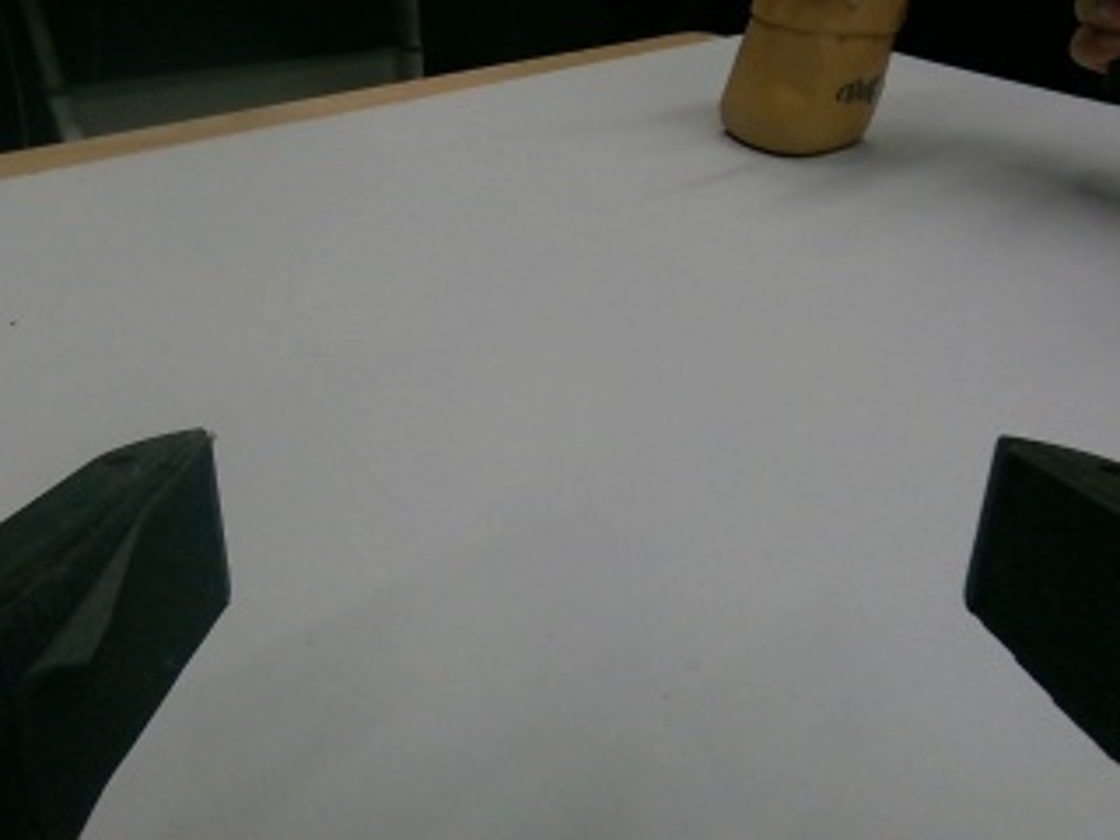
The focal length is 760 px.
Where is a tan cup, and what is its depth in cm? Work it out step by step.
Pixel: (803, 89)
Opposite edges: (738, 46), (879, 89)
Size in pixels = √((879 − 738)² + (89 − 46)²) = 147 px
Physical size ≈ 7.5 cm
Depth = focal length × physical size ÷ size in pixels = 760 × 7.5 ÷ 147 = 38.8 cm
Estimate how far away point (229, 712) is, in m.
0.15
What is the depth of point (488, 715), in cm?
15.1
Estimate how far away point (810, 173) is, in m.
0.39
